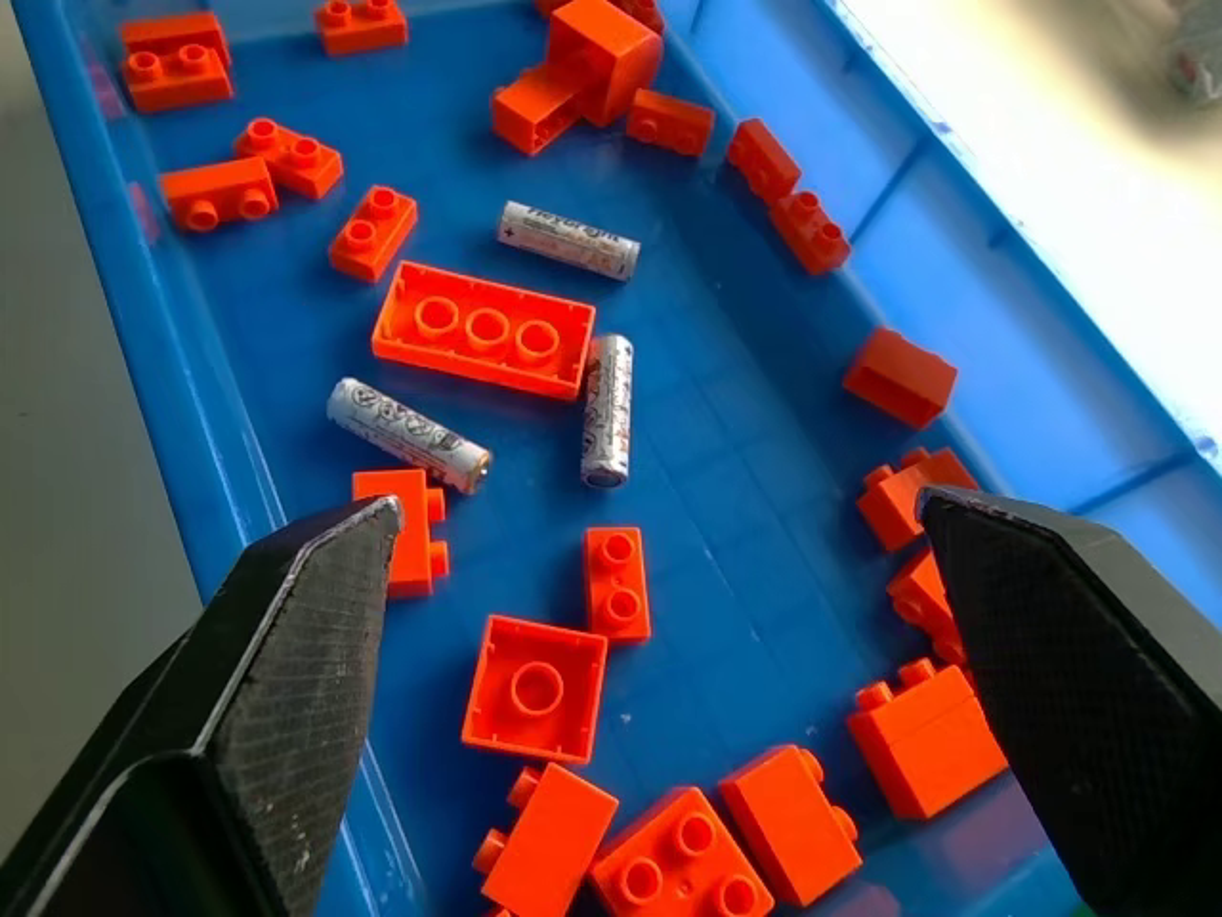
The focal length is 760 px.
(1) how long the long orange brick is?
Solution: ~2.3 inches
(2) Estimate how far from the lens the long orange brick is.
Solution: ~8.4 inches
